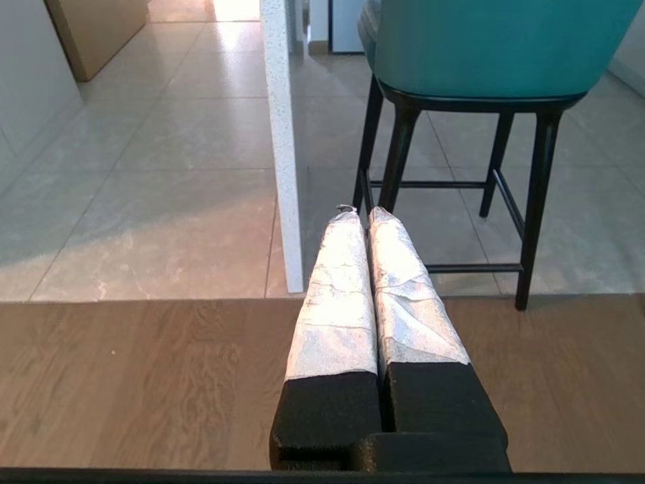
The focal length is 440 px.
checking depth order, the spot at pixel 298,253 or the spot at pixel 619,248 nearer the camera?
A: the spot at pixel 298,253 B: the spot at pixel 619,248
A: the spot at pixel 298,253
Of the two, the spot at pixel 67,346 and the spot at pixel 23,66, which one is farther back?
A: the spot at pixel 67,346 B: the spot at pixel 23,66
B: the spot at pixel 23,66
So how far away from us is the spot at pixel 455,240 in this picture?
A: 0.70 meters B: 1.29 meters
B: 1.29 meters
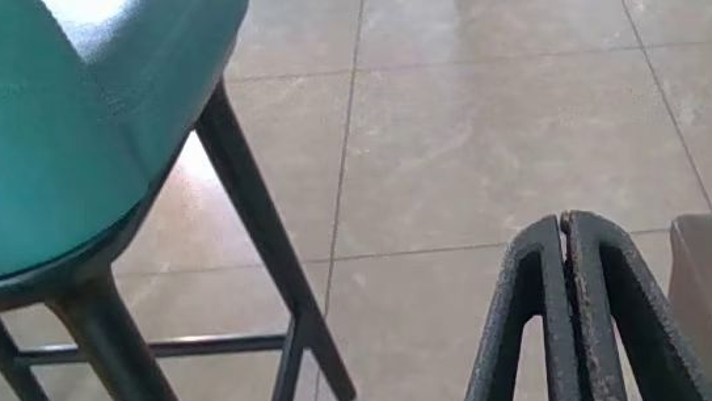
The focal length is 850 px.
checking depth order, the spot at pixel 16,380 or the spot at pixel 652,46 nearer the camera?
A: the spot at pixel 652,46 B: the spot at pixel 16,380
B: the spot at pixel 16,380
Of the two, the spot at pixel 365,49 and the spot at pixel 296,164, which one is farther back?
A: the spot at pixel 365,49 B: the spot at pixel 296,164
A: the spot at pixel 365,49
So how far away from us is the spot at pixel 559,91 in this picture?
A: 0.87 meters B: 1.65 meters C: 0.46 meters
B: 1.65 meters
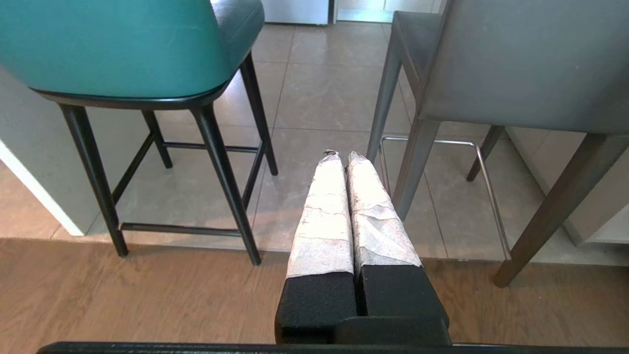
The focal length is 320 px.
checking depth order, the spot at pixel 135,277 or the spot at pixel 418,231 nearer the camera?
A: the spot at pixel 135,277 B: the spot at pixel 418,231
A: the spot at pixel 135,277
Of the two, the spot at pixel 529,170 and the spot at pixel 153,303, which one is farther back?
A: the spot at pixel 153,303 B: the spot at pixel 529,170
B: the spot at pixel 529,170
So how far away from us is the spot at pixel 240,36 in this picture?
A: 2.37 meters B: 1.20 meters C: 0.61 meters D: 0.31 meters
C: 0.61 meters
